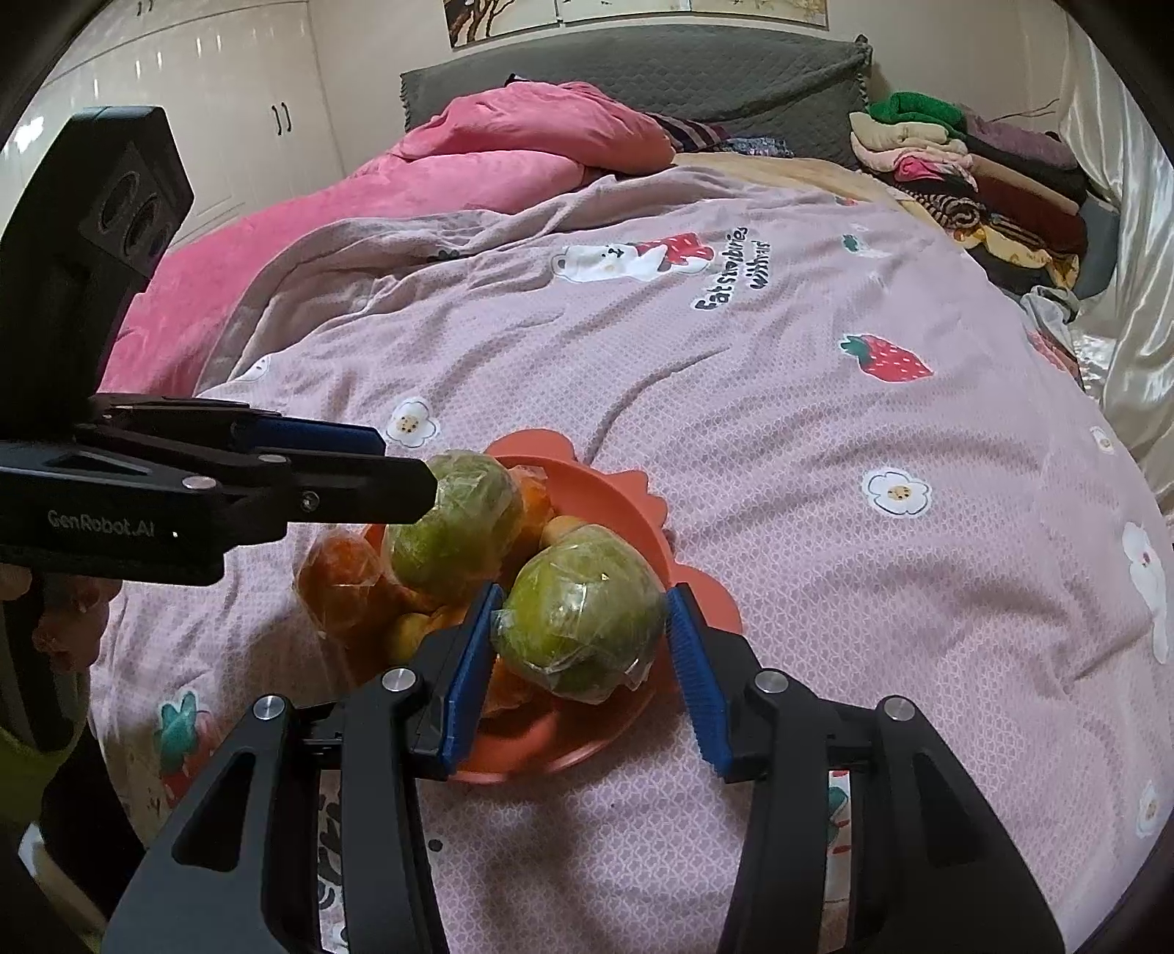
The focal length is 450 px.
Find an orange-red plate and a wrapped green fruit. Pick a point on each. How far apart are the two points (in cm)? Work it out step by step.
Orange-red plate: at (624, 507), depth ≈ 18.0 cm
Wrapped green fruit: at (456, 540), depth ≈ 14.2 cm
Gap in the image plane ≈ 5.9 cm
Depth gap = 18.0 - 14.2 = 3.8 cm
Distance = √(gap in the image plane² + depth gap²) = √(5.9² + 3.8²) = 7.0 cm
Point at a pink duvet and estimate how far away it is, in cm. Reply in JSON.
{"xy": [470, 169], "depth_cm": 52.8}
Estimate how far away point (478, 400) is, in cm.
26.4
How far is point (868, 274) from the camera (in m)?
0.354
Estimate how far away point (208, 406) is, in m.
0.125
